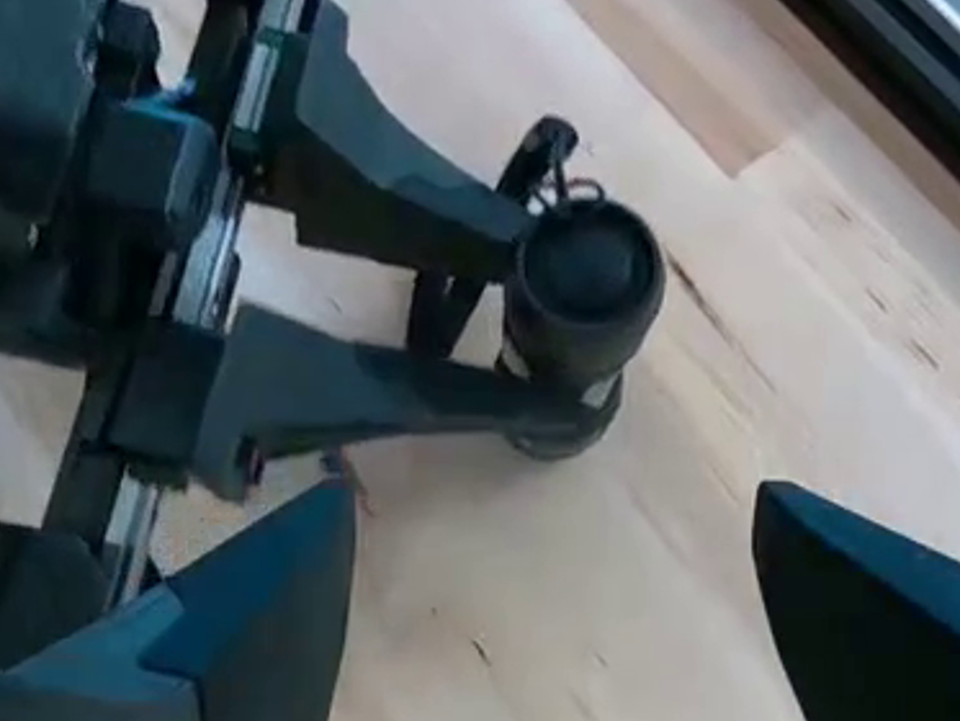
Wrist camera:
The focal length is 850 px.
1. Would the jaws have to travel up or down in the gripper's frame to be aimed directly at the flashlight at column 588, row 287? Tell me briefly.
Shift up.
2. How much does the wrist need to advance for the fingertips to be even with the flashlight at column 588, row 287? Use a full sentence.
Only counting the approach direction, the flashlight at column 588, row 287 is forward of the fingertip plane by 1.6 in.
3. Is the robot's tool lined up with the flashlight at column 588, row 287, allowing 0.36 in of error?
no
